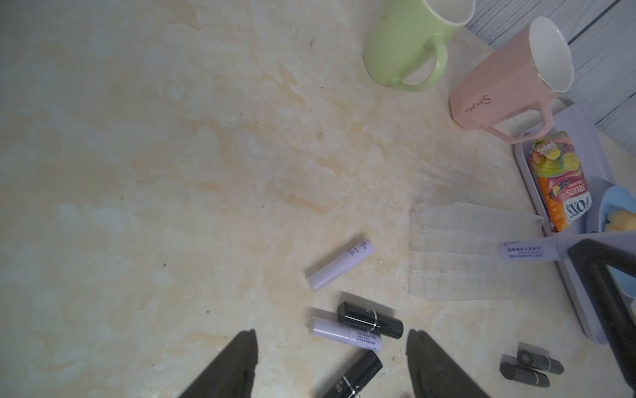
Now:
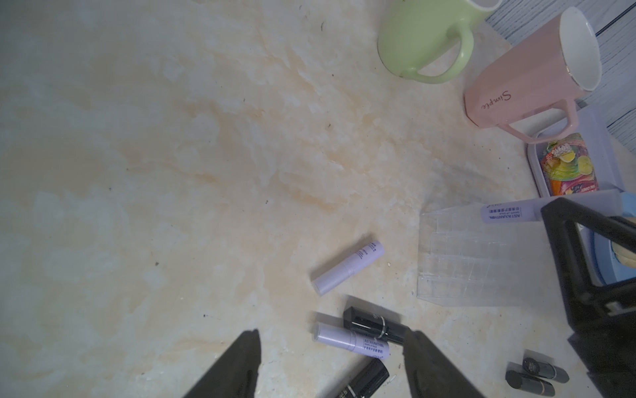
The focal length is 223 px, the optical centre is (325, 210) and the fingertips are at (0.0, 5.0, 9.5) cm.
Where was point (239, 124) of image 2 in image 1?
[237, 136]
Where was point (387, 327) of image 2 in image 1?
[379, 320]
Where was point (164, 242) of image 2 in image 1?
[170, 245]
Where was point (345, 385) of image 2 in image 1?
[341, 376]
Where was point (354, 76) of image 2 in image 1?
[343, 88]
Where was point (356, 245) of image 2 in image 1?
[348, 244]
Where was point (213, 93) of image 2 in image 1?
[212, 110]
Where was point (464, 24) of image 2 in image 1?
[439, 38]
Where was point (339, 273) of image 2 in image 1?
[332, 270]
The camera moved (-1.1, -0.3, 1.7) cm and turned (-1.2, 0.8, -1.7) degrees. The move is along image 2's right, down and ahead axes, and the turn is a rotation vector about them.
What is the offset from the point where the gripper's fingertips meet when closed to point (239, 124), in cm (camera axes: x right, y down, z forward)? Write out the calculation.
Same point in image 1: (237, 136)
Lens distortion: small
Without the rotation = (237, 136) rotated by (1.2, -0.8, 1.7) degrees = (235, 128)
Parallax in x = 235 - 239 = -4 px, too small to triangulate
Estimated depth ~ 20.4 cm
Right of the camera ~ -7.9 cm
Down from the camera ~ -7.4 cm
Offset = (right, down, depth) - fingertips = (-7.9, -7.4, 20.4) - (0.0, 5.0, 9.5) = (-7.9, -12.4, 10.9) cm
Between the fingers? no
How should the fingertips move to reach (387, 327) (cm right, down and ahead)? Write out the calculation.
Same point in image 1: (379, 320)
Lens distortion: small
Without the rotation = (379, 320) rotated by (1.2, -0.8, 1.7) degrees = (372, 315)
Parallax in x = 372 - 387 = -15 px
Pixels from centre = 372 - 325 = 47 px
Depth = (focal length * move right - pixels from centre * move ahead) / parallax = (223 * (-1.1) - 47 * 1.7) / (-15) = (-245.3 - 79.9) / (-15) = -325.2 / (-15) = 21.7 cm
Right of the camera ~ 6.0 cm
Down from the camera ~ 10.6 cm
Offset = (right, down, depth) - fingertips = (6.0, 10.6, 21.7) - (0.0, 5.0, 9.5) = (6.0, 5.6, 12.2) cm
Between the fingers? no
